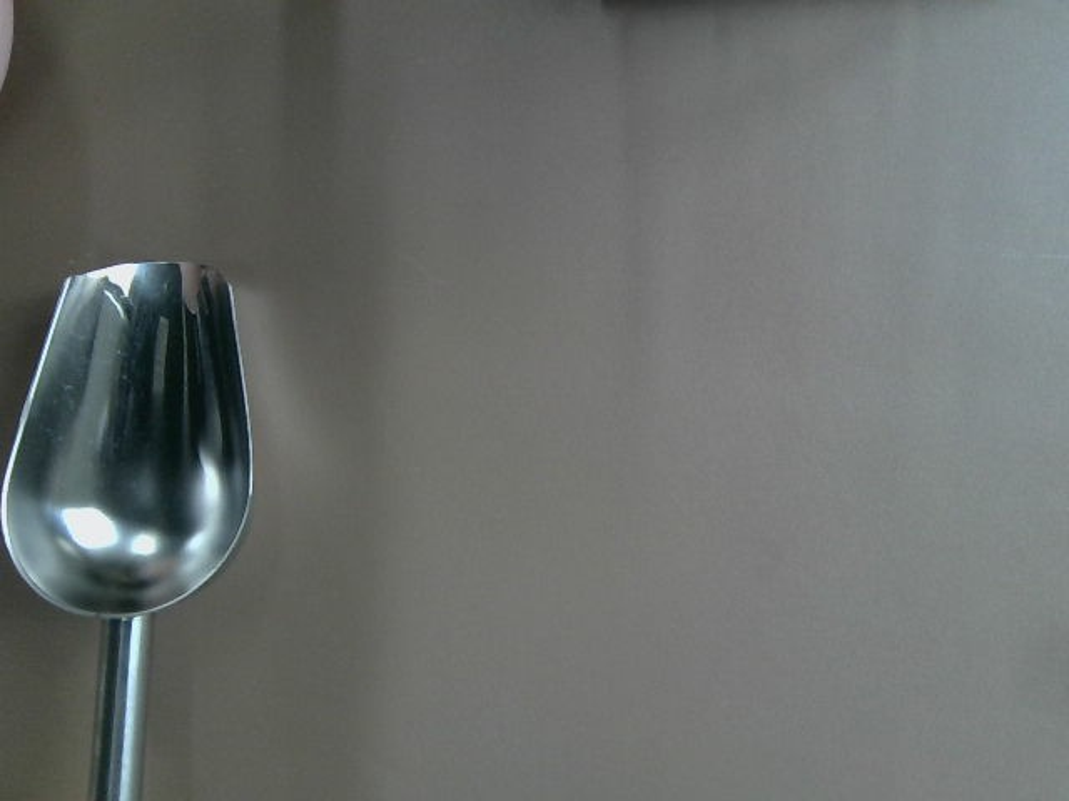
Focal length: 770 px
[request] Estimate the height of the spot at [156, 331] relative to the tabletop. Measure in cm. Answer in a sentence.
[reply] Relative to the tabletop, the height of the spot at [156, 331] is 2 centimetres.
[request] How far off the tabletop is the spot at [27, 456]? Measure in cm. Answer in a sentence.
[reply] Measured up from the tabletop, the spot at [27, 456] is at 4 centimetres.
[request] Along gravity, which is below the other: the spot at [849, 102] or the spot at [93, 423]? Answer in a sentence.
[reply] The one that's lower is the spot at [849, 102].
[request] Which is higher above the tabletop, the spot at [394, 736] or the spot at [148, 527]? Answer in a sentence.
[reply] Of the spot at [394, 736] and the spot at [148, 527], the spot at [148, 527] is higher.
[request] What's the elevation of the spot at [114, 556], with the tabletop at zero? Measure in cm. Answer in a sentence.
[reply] Measured up from the tabletop, the spot at [114, 556] is at 3 centimetres.
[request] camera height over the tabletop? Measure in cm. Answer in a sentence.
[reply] The lens's height over the tabletop is 35 centimetres.
